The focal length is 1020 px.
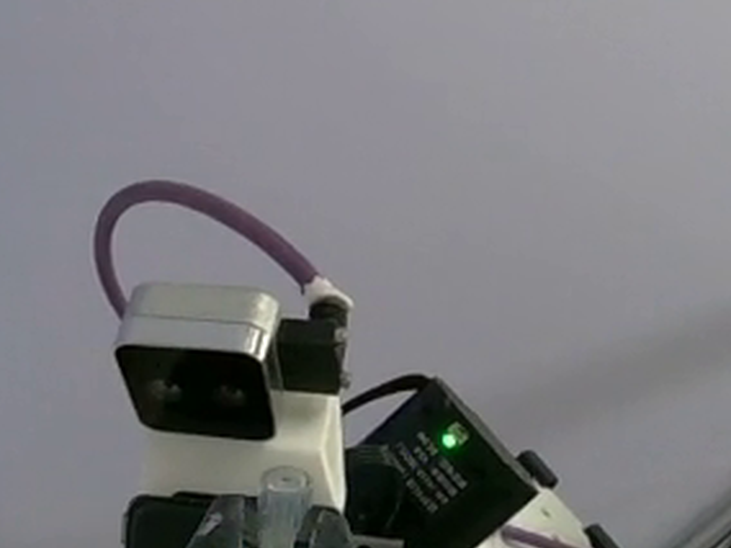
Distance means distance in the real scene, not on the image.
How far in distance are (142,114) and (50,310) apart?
0.529 ft

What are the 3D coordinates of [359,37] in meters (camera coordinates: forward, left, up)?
(0.765, 0.006, 0.169)

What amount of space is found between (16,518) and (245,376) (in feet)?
1.93

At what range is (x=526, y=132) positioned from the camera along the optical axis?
0.79 metres

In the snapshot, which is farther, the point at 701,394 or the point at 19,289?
the point at 701,394

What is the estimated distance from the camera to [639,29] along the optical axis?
785 mm

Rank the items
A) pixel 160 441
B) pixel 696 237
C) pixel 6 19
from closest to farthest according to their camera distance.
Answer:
pixel 160 441 → pixel 6 19 → pixel 696 237

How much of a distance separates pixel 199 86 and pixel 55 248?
0.525 ft

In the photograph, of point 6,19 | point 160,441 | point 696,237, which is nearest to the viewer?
point 160,441

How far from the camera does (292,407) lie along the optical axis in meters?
0.28

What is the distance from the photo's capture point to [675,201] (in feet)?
2.63

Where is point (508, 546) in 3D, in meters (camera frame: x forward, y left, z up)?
(0.503, -0.072, -0.138)

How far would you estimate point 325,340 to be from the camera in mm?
269

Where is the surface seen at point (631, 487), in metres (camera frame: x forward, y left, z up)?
(0.826, -0.219, -0.177)

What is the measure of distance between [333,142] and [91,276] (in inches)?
8.33

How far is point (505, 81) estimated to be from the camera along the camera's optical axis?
0.78 metres

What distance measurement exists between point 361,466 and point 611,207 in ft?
1.67

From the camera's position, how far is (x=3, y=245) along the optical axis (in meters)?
0.75

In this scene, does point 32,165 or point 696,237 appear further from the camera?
point 696,237

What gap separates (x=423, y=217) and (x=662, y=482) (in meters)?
0.30

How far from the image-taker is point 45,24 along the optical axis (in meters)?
0.74

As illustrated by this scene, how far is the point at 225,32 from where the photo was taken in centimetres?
75.4

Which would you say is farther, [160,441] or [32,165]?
[32,165]
